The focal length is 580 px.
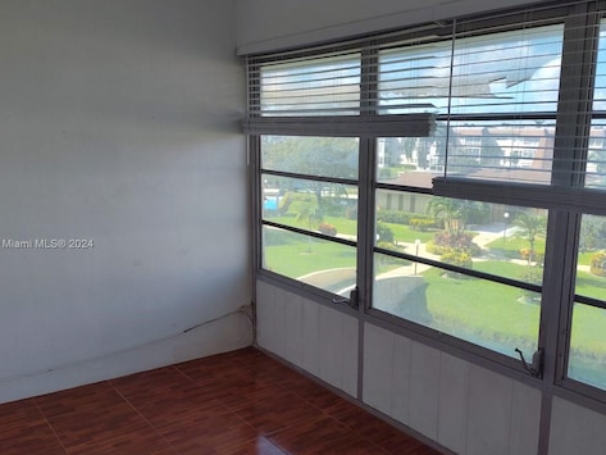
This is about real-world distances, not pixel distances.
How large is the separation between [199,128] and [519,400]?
9.09 feet

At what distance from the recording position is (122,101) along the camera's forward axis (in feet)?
12.8

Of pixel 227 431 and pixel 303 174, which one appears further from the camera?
pixel 303 174

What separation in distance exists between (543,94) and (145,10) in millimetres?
2648

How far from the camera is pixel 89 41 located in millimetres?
3734

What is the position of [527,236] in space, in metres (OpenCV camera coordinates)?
(1.03, 0.04, 2.61)

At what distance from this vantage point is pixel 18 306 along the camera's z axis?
3.69 m

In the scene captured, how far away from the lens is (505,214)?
2.69 m

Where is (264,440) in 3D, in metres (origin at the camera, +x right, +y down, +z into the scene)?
(-0.21, 1.19, 3.25)

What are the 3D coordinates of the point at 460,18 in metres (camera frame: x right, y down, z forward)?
(0.74, -0.98, 2.72)

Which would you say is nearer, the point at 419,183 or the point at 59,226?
the point at 419,183

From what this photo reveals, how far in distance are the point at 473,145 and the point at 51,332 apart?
2.85 meters

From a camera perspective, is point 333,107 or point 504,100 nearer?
point 504,100

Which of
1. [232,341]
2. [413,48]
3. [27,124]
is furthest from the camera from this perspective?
[232,341]

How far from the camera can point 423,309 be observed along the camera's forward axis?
3184 millimetres

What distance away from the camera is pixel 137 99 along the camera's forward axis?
3.94 meters

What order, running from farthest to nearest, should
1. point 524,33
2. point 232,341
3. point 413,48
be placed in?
point 232,341, point 413,48, point 524,33

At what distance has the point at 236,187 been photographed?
14.6ft

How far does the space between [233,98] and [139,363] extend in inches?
79.5

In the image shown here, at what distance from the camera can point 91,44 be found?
3747 mm

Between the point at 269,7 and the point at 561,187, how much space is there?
2.45m

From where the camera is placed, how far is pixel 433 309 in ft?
10.2

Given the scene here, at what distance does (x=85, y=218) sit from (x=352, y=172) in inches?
68.7
